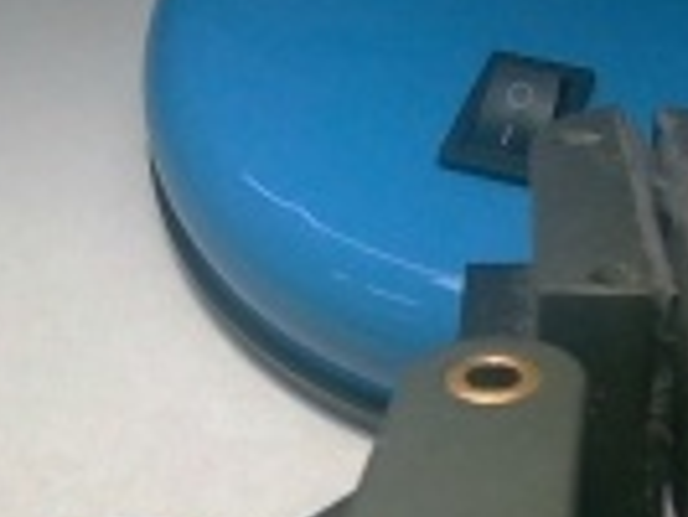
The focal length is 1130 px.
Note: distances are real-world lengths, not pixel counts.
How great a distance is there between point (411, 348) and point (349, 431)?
20mm

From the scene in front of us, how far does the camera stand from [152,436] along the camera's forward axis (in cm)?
15.9

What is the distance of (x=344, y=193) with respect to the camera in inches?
5.84

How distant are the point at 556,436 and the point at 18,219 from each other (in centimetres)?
13.8

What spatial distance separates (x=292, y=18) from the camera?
16.9cm

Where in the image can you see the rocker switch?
(519, 105)

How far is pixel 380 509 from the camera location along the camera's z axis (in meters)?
0.062

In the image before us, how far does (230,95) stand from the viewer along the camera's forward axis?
6.41 inches

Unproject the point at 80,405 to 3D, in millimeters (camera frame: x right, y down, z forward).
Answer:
(-35, 20, 165)

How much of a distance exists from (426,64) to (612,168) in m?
0.068

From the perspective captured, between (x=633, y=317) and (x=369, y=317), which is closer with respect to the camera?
(x=633, y=317)

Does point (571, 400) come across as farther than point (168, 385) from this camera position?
No

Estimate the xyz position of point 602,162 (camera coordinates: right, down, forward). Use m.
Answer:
(0.022, -0.008, 0.095)

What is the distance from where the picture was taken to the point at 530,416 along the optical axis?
0.068 meters

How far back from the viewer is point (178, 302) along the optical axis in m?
0.172

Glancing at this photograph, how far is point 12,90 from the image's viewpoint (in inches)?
8.12

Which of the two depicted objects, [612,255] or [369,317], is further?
[369,317]

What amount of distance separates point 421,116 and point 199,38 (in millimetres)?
39
